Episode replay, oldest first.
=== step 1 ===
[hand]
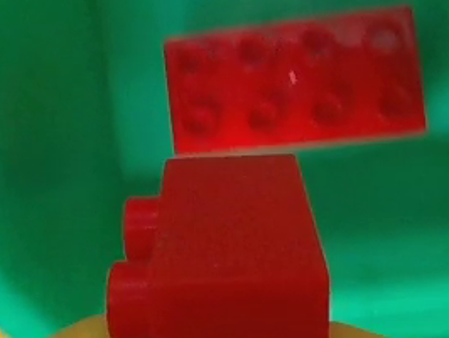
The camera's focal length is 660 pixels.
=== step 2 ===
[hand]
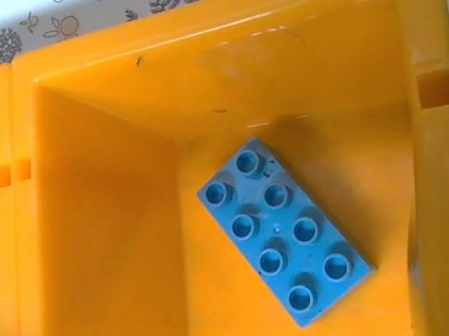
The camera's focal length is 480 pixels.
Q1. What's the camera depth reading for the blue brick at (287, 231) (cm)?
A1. 16.8 cm.

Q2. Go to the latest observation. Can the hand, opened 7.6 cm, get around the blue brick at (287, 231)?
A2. Yes.

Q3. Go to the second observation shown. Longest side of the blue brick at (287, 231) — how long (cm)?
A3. 6.4 cm.

